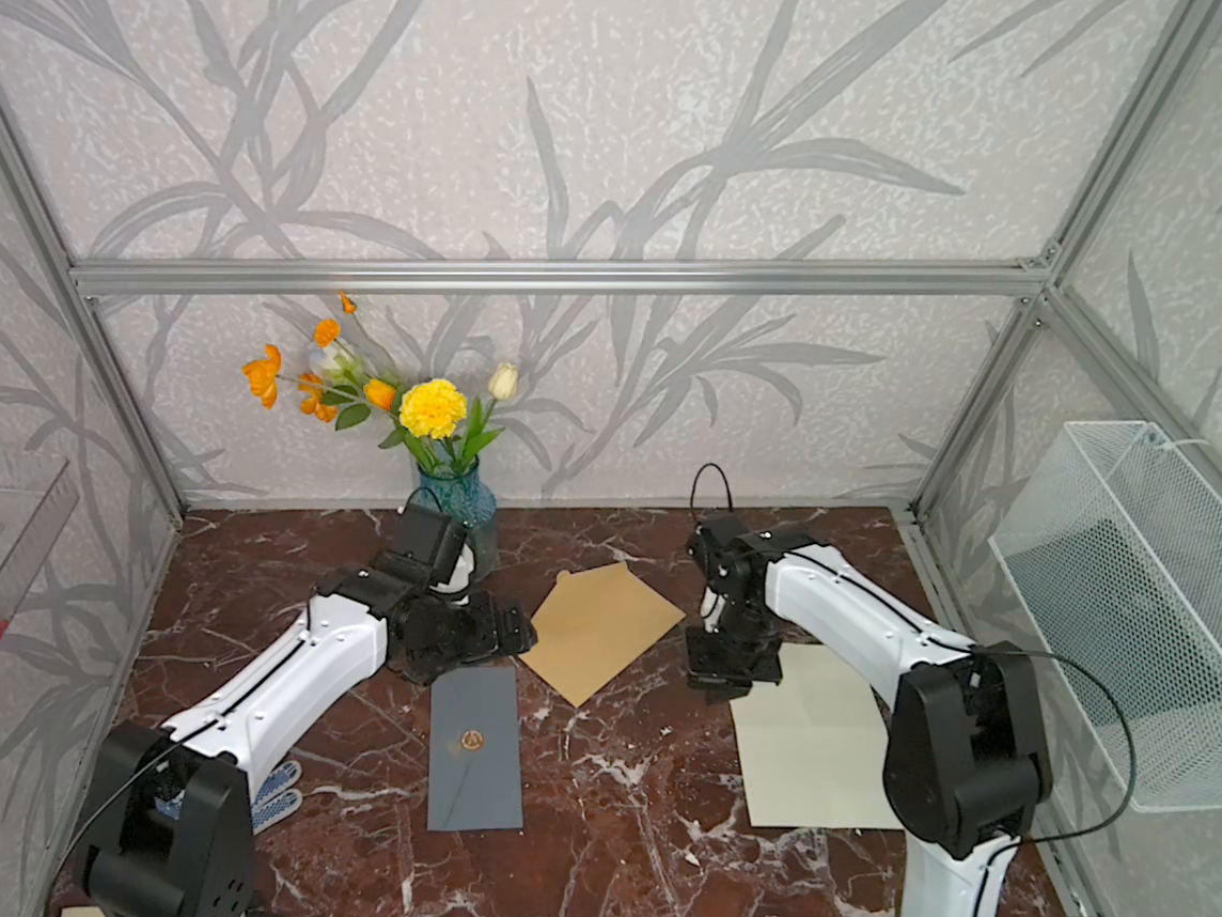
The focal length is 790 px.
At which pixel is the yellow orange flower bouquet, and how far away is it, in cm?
(339, 378), 102.9 cm
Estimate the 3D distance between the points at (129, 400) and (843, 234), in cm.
95.3
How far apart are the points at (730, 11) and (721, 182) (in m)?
0.167
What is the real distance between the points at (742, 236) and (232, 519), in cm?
83.7
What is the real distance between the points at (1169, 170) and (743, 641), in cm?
66.1
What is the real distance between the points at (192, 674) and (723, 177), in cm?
90.1
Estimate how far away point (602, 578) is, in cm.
114.3
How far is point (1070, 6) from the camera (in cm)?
77.2
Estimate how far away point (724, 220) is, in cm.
93.8
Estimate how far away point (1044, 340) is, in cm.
100.8
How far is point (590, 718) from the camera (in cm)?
99.5
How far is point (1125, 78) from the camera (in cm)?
81.4
